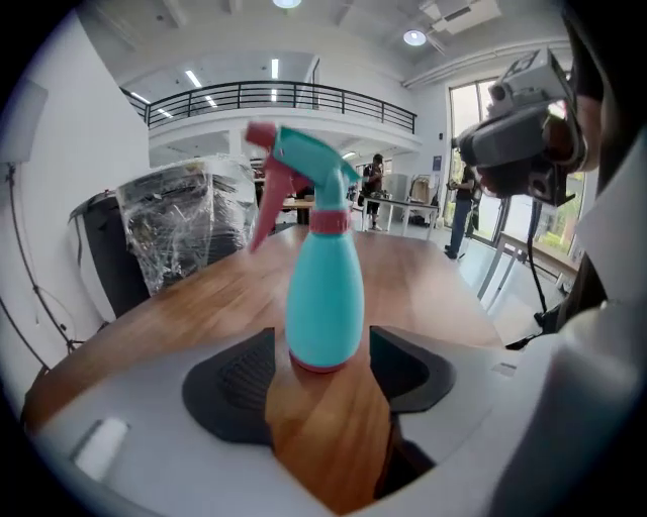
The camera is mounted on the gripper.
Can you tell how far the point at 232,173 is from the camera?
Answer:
Approx. 0.47 m
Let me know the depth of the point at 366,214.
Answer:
Approx. 3.08 m
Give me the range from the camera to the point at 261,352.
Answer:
Approx. 0.07 m
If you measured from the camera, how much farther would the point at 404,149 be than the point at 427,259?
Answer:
Approx. 3.48 m
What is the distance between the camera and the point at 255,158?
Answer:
Approx. 3.66 m
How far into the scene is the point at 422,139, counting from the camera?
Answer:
Approx. 3.37 m
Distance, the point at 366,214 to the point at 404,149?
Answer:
Approx. 3.01 m
